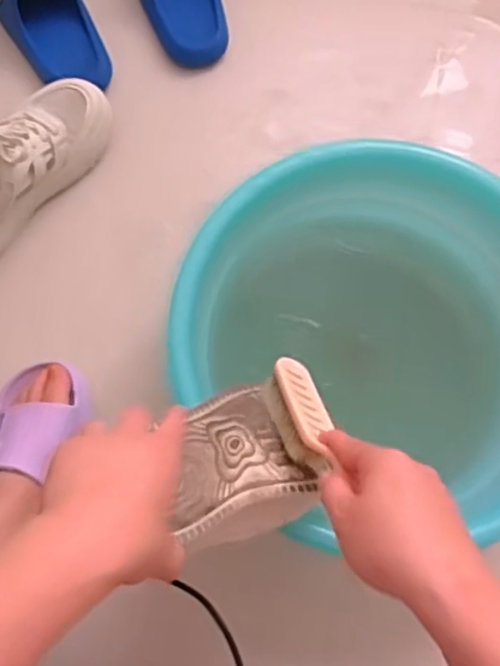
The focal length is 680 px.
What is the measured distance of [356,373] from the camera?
2.437 feet

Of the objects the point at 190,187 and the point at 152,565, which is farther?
the point at 190,187

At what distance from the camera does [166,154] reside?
0.808m

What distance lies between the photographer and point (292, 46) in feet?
2.795

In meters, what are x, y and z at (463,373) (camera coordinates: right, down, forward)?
(0.210, 0.040, 0.701)

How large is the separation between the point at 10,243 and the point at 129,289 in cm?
14.8

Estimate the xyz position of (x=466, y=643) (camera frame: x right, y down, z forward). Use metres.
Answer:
(0.100, 0.145, 0.333)

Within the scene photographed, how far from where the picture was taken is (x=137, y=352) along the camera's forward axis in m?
0.762

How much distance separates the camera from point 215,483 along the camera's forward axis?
1.561ft

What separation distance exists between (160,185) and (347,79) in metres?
0.267

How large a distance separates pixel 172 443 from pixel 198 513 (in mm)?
51

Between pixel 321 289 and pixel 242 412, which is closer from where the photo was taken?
pixel 242 412

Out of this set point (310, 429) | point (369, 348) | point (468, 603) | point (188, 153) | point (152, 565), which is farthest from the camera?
point (188, 153)

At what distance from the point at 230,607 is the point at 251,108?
57.0 cm

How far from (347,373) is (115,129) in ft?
1.306

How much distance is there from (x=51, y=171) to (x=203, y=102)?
8.60 inches

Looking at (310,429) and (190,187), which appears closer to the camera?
(310,429)

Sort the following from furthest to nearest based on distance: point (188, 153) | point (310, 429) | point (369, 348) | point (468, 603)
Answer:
point (188, 153) → point (369, 348) → point (310, 429) → point (468, 603)

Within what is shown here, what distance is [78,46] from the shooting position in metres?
0.799

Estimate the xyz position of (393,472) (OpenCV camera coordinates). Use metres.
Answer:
(0.081, 0.080, 0.402)

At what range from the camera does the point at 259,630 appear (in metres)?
0.685

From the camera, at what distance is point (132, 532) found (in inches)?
14.16

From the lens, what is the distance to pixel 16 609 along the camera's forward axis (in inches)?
11.92
